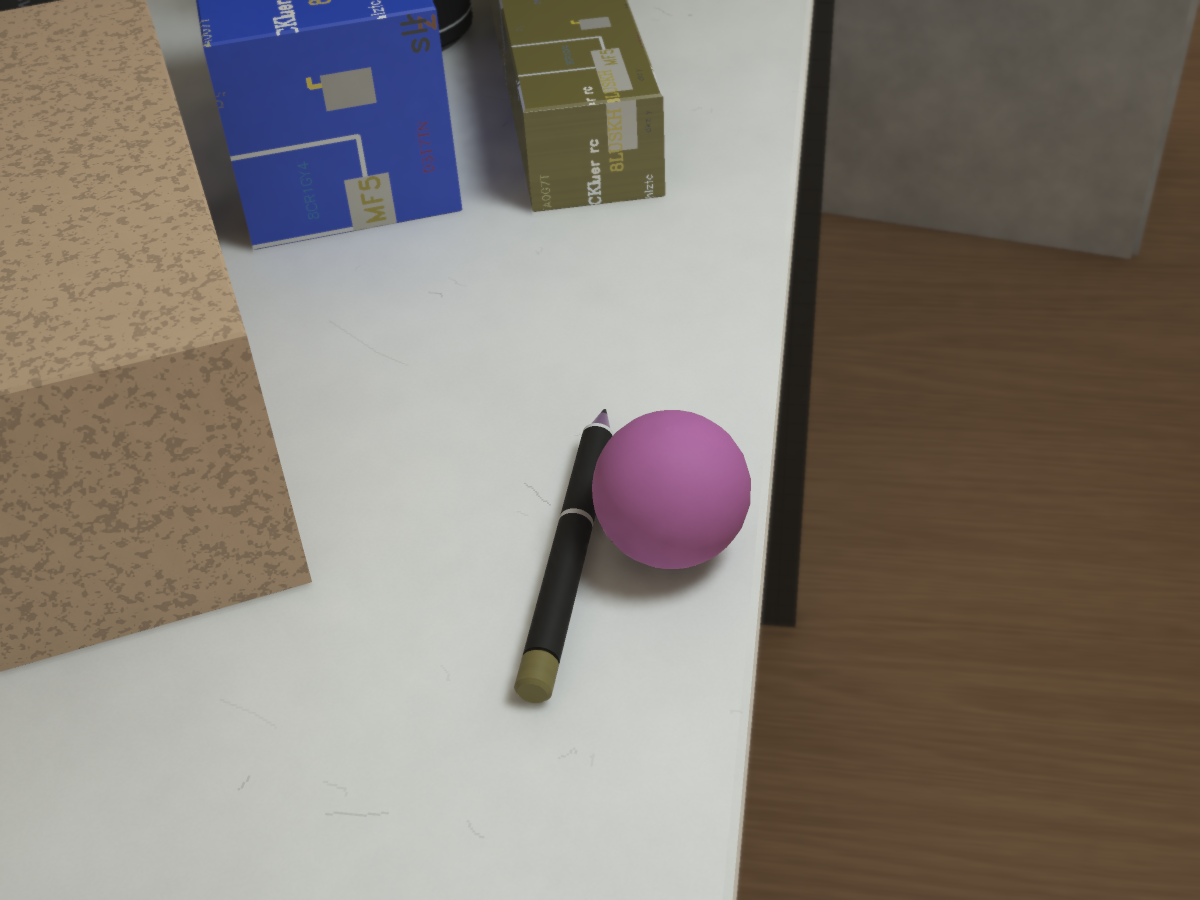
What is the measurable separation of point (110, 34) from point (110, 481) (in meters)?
0.173

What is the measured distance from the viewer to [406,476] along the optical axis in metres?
0.398

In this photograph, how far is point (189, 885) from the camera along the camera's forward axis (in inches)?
11.98

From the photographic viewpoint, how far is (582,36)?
1.667 ft

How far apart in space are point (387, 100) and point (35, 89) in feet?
0.356

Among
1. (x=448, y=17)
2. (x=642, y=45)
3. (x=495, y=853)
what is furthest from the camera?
(x=448, y=17)

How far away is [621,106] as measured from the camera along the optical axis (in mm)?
474

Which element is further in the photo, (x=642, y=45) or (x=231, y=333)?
(x=642, y=45)

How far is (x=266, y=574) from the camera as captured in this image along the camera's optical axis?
361 mm

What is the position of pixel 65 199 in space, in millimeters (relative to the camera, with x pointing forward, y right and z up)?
(361, -135, 63)

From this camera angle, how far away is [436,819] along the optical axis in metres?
0.314

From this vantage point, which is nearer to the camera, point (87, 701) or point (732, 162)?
point (87, 701)

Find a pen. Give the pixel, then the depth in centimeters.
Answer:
(562, 571), 35.5 centimeters

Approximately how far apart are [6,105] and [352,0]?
113mm

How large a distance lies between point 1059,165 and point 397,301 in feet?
4.301

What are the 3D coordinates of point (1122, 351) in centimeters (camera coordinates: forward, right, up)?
(152.7, 55.6, 10.5)

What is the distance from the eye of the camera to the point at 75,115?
395mm

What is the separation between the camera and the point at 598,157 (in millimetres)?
485
